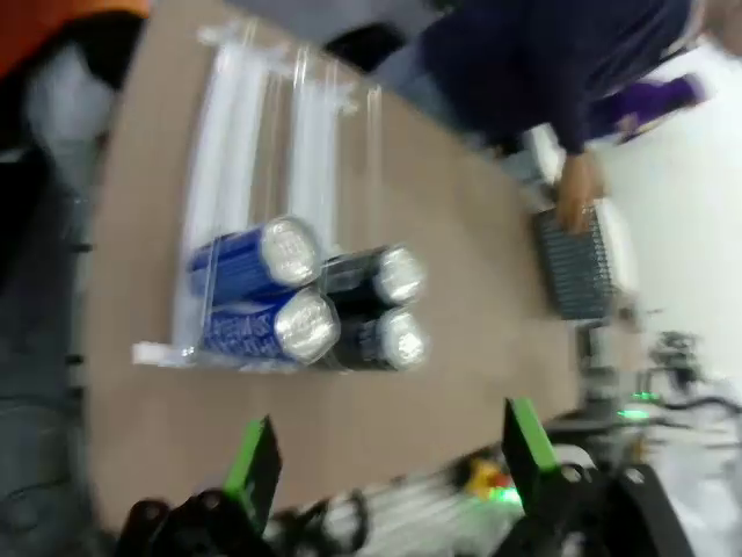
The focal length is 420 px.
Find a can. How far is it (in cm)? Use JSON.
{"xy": [271, 260], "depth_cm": 26.9}
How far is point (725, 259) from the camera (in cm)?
280.0
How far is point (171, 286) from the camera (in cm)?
35.3
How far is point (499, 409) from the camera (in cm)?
76.4
